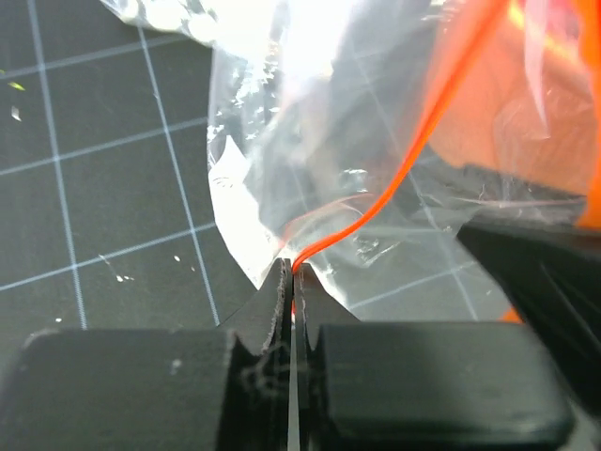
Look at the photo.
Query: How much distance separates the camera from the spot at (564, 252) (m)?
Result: 0.12 m
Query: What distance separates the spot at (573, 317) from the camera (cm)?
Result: 12 cm
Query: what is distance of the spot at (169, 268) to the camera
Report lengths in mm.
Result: 319 mm
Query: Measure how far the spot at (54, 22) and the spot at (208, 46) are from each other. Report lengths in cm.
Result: 17 cm
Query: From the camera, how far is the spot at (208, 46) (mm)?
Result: 388 mm
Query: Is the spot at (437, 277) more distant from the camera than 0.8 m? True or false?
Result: false
